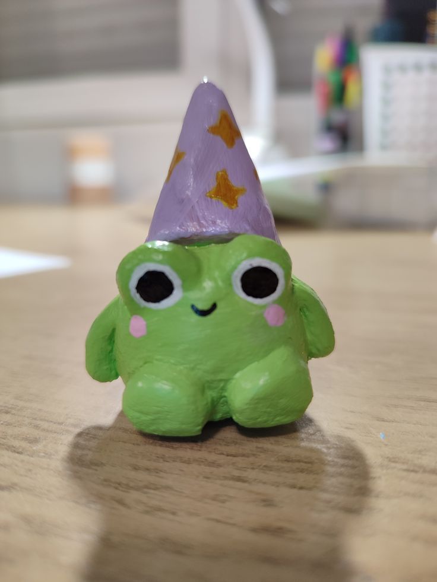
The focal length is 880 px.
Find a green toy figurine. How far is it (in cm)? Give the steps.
Location: (209, 296)
Edge pixels: (198, 433), (212, 85)
Span in pixels = sqrt((212 - 198)^2 + (433 - 85)^2) = 348 px
True span ≈ 6.1 cm
Depth = focal length * true span / span in pixels = 880 * 6.1 / 348 = 15.4 cm
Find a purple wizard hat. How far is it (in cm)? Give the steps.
Location: (211, 178)
Edge pixels: (208, 82), (212, 235)
Span in pixels = sqrt((212 - 208)^2 + (235 - 82)^2) = 153 px
True span ≈ 2.9 cm
Depth = focal length * true span / span in pixels = 880 * 2.9 / 153 = 16.7 cm
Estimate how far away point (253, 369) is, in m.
0.15
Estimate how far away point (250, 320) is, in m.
0.15
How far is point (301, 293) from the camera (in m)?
0.16
